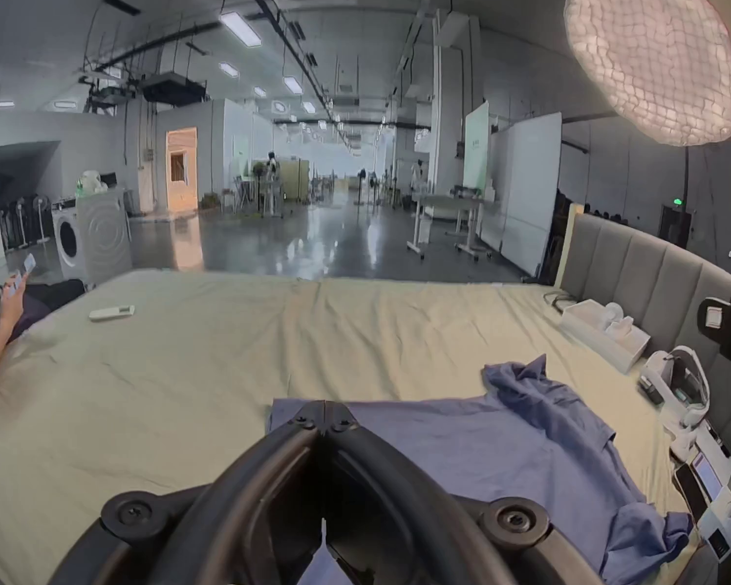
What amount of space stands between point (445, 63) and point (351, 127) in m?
2.892

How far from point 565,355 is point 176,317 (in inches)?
41.41

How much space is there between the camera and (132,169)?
15.677 feet

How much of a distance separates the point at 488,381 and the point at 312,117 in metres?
7.731

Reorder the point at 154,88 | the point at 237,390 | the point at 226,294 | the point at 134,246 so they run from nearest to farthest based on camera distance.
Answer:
the point at 237,390 → the point at 226,294 → the point at 134,246 → the point at 154,88

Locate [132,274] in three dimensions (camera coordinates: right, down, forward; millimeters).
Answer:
(-986, -68, 899)

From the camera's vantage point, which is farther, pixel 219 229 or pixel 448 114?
pixel 448 114

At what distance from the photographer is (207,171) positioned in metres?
5.721

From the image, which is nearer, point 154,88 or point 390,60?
point 154,88

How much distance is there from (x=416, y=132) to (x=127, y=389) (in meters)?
7.666

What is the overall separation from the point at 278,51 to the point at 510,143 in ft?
18.638

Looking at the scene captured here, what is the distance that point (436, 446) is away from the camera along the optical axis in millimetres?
376

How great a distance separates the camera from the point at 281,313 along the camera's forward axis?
729 millimetres

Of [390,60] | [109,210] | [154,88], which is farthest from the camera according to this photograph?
[390,60]

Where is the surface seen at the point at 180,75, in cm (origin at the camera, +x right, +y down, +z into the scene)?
(-403.9, -495.8, 399.2)

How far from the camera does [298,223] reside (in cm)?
471.9

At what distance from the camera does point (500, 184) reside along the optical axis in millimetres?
3526

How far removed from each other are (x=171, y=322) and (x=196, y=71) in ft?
25.286

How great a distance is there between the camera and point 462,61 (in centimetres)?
454.7

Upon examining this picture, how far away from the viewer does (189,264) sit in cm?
258.9

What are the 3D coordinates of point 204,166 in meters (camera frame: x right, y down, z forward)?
(-3.977, -3.160, 5.664)

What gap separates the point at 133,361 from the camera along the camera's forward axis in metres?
0.443

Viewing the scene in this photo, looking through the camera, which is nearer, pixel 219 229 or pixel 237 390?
pixel 237 390
